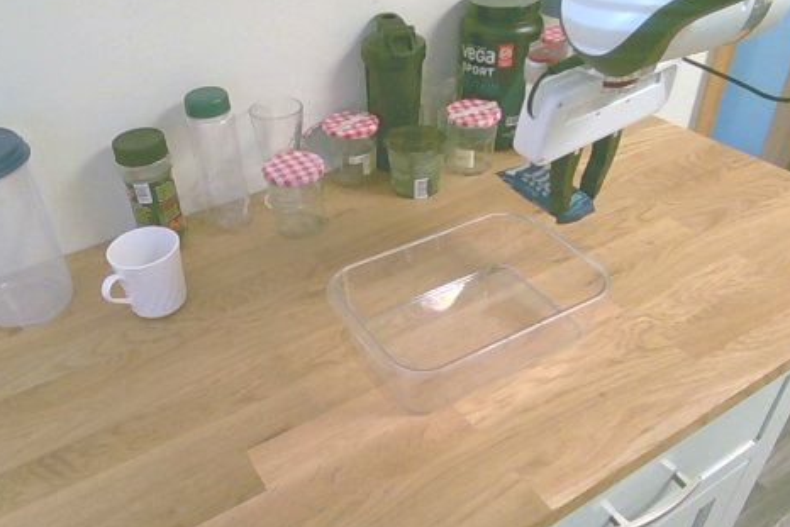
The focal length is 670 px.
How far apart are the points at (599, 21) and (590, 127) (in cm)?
20.0
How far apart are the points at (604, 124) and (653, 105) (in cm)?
7.7
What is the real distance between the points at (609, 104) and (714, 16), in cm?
18.3
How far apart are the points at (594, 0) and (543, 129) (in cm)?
16.1
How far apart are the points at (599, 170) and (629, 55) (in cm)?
27.1
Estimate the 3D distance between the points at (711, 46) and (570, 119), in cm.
14.5
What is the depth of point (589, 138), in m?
0.67
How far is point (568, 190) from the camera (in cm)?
71.2
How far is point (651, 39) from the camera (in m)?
0.46
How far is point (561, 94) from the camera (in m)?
0.60
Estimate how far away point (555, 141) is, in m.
0.64
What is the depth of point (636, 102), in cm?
68.0
